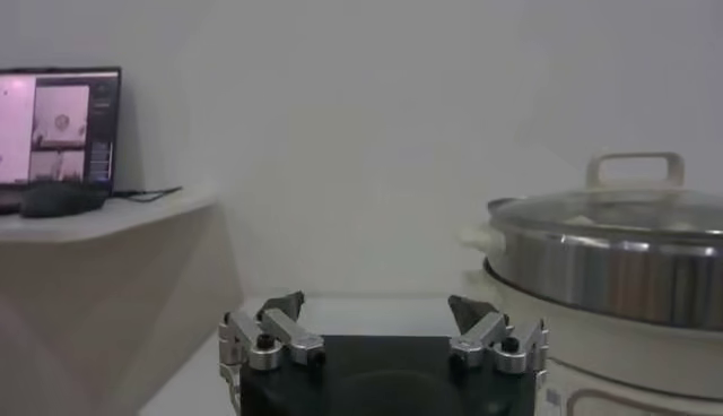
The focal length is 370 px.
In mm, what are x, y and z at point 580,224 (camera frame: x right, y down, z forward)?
(181, 8, 307)

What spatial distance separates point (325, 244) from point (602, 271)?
0.53 metres

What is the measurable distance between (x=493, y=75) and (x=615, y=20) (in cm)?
23.9

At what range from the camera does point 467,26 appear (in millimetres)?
704

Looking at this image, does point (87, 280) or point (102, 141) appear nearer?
point (102, 141)

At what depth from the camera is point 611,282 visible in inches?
11.40

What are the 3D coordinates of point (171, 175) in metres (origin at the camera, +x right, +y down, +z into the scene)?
(-0.387, -0.078, 0.755)

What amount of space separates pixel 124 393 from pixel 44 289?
11.09 inches

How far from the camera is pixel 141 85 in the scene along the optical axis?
2.438 ft

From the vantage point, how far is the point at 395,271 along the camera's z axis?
2.466 feet

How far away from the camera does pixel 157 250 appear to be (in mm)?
769

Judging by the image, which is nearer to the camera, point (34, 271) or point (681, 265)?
point (681, 265)

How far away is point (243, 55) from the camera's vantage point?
72.7 cm

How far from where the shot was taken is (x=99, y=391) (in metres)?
0.81

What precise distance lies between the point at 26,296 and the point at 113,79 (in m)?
0.51

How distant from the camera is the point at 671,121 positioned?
693mm

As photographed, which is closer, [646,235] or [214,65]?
[646,235]
